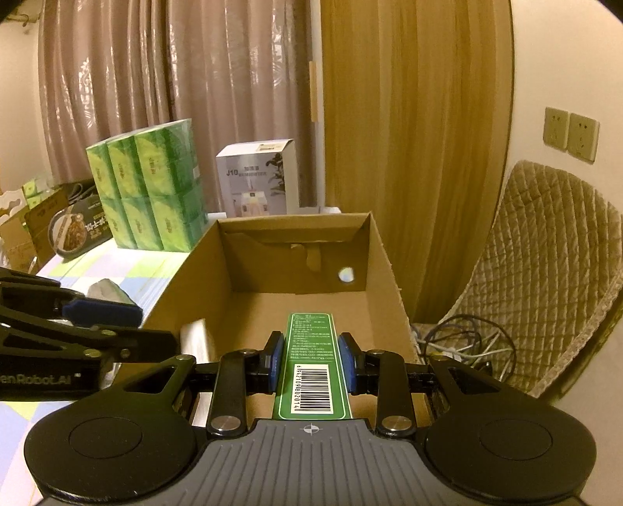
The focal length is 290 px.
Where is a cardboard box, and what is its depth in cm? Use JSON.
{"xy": [258, 174], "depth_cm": 52.4}
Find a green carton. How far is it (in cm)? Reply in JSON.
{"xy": [139, 213], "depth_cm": 53.3}
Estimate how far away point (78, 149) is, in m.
1.33
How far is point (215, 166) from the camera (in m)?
1.45
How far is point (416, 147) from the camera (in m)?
0.63
